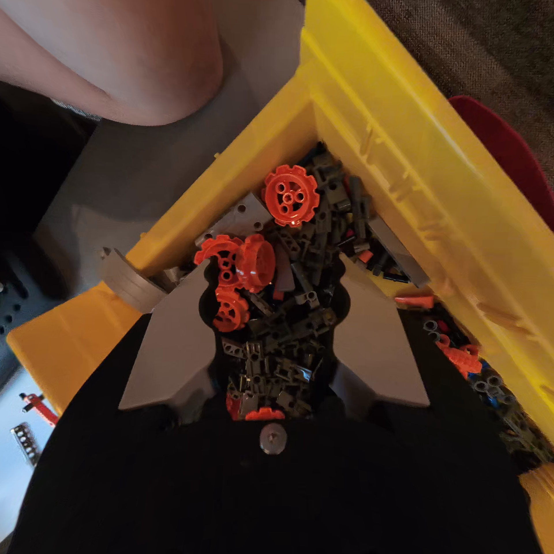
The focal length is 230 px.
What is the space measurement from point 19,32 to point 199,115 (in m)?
0.10

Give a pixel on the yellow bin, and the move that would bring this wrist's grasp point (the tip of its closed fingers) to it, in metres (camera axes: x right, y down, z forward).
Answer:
(419, 155), offset (0.050, -0.028, -0.074)

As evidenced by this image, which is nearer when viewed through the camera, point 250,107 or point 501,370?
point 501,370

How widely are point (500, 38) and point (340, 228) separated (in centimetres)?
97.8

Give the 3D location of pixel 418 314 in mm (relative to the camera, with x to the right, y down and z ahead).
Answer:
(96, 25, 157)

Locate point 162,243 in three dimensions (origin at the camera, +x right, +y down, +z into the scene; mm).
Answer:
(-76, -22, 154)

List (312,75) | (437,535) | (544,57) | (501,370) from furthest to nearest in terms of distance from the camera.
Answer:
(544,57), (501,370), (312,75), (437,535)

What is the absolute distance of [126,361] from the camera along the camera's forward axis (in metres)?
0.07

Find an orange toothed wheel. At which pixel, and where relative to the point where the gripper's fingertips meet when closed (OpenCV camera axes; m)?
(289,199), offset (0.010, -0.040, 0.005)

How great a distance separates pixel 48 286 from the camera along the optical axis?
24.1 cm

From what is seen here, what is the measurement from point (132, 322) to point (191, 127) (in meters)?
0.16

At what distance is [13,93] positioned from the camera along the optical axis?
0.912 feet

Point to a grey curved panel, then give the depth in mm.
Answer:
(129, 278), 158 mm

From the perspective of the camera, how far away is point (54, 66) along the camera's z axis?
0.410ft

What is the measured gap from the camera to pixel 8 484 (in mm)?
345

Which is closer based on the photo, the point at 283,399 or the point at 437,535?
the point at 437,535

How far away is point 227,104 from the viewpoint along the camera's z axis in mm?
177

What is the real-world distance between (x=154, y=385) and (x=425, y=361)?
80 mm

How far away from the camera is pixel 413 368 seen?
0.07m

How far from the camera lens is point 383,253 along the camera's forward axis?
0.16 meters
